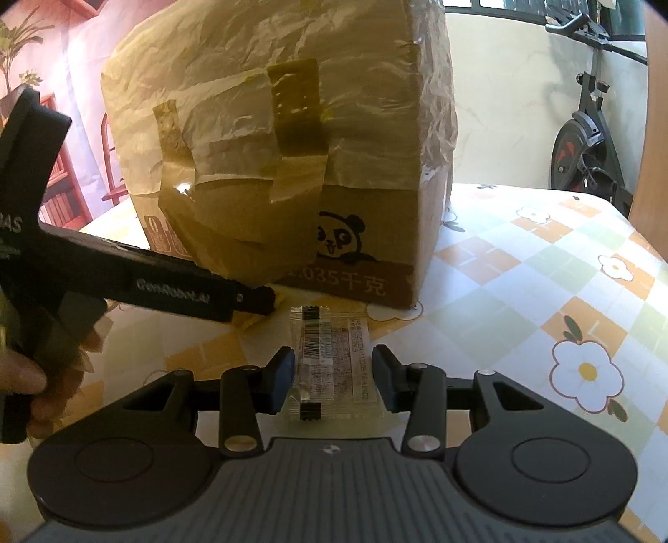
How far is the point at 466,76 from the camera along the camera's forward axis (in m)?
1.148

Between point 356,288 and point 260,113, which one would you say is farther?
point 356,288

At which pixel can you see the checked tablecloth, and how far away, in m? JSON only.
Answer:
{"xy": [543, 293], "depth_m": 0.195}

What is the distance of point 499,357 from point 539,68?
158.4cm

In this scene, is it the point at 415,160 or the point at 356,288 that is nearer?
the point at 415,160

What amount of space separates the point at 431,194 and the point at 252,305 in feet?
0.416

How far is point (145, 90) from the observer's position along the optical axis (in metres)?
0.174

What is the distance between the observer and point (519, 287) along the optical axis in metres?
0.205

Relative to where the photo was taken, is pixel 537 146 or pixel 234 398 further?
pixel 537 146

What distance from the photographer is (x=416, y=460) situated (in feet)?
0.166

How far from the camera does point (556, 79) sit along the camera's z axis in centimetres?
96.7

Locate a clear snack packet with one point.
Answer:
[332, 359]

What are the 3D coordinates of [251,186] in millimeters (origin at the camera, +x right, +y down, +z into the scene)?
(-50, -57, 187)

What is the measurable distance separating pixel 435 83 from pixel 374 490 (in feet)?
0.627

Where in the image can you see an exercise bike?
(585, 138)

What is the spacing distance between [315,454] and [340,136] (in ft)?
0.464

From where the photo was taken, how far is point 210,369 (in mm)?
181

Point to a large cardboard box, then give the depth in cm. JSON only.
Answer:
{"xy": [368, 234], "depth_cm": 17.8}

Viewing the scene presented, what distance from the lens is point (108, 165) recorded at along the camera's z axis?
32.18 inches

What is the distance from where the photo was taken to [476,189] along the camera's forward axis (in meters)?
0.365

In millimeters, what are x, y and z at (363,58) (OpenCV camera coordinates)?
(15, -101, 119)
